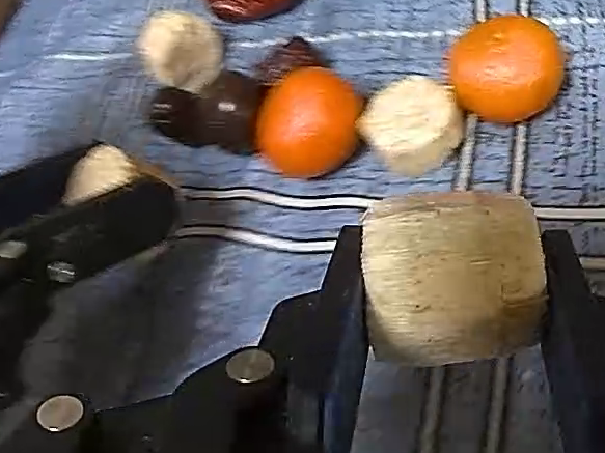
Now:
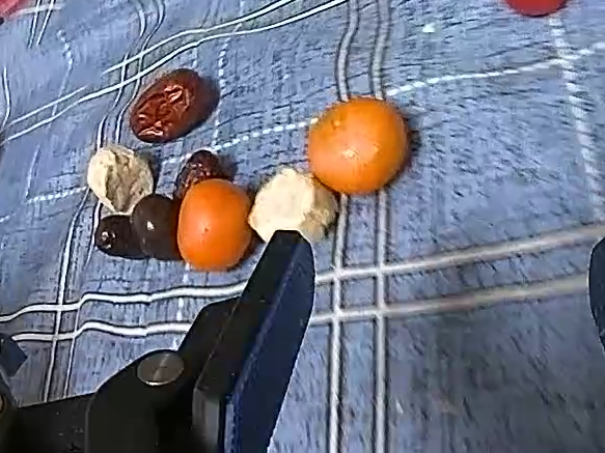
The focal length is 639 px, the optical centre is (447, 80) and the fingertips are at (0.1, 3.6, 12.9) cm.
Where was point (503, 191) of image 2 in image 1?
out of view
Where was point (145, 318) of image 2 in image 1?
[189, 217]
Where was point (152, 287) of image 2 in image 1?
[201, 182]
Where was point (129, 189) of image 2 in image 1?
[193, 63]
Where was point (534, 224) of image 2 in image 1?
out of view
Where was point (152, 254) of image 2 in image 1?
[214, 141]
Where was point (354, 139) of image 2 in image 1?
[516, 58]
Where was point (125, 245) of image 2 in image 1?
[181, 124]
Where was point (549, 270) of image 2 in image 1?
out of view
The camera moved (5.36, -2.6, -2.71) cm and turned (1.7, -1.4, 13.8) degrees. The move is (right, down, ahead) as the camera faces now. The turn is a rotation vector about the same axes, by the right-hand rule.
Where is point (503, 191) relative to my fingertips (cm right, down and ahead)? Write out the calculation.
In image 1: out of view, so can't triangulate
Depth ≈ 20.3 cm
Right of the camera = (x - centre x) · depth / focal length = (503 - 447) · 20.3 / 639 = 1.8 cm
Down from the camera = (y - centre y) · depth / focal length = (191 - 80) · 20.3 / 639 = 3.5 cm
From the fingertips = (right, down, depth) - fingertips = (1.8, 3.5, 20.3) - (0.1, 3.6, 12.9) = (1.7, -0.1, 7.4) cm
If I closed now, would that point be between the fingertips? no
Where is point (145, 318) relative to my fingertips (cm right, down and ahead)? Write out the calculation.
In image 1: (189, 217)
Lens distortion: too large to triangulate
Depth ≈ 22.1 cm
Right of the camera ≈ -12.0 cm
Down from the camera ≈ 9.5 cm
From the fingertips = (right, down, depth) - fingertips = (-12.0, 9.5, 22.1) - (0.1, 3.6, 12.9) = (-12.1, 5.9, 9.2) cm
If I closed now, would that point be between the fingertips? no
